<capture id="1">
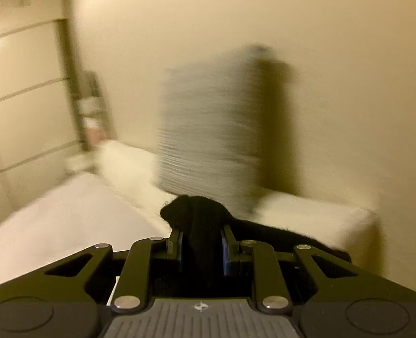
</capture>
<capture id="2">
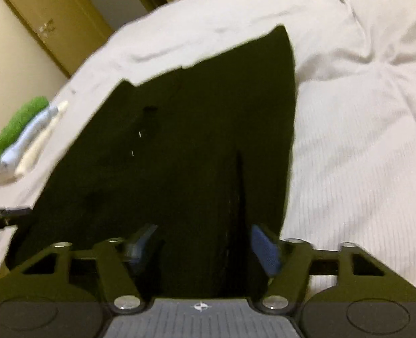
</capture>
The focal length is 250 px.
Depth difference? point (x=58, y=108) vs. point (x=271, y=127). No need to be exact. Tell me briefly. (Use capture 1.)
Just about 1.1 metres.
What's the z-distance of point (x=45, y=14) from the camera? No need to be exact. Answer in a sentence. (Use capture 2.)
Point (x=45, y=14) sits about 1.3 metres away.
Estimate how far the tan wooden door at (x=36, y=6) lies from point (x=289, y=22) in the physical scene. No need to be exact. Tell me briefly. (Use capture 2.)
Approximately 2.0 metres.
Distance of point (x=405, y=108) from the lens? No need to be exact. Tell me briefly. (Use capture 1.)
Somewhere near 0.4 metres.
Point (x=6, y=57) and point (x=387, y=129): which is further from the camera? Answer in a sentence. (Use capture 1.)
It would be point (x=6, y=57).
